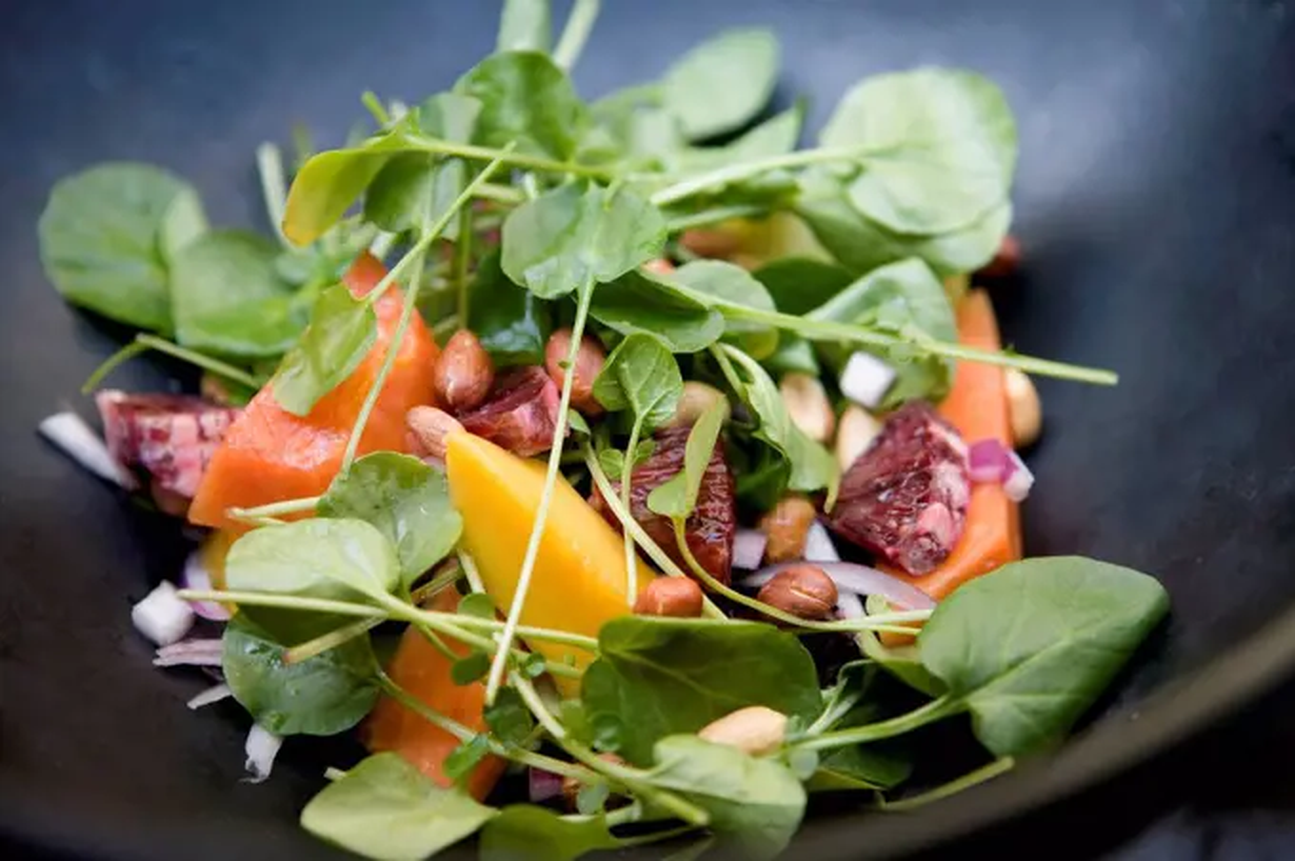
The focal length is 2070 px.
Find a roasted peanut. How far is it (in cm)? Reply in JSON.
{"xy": [749, 730], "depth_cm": 28.5}
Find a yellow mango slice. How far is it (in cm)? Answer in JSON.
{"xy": [562, 547], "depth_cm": 30.2}
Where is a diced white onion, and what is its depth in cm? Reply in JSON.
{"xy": [84, 448], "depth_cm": 34.8}
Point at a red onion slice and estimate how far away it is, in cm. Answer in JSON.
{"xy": [854, 583], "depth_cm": 32.0}
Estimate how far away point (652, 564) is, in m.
0.313
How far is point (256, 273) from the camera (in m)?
0.373
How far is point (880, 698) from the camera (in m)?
0.304
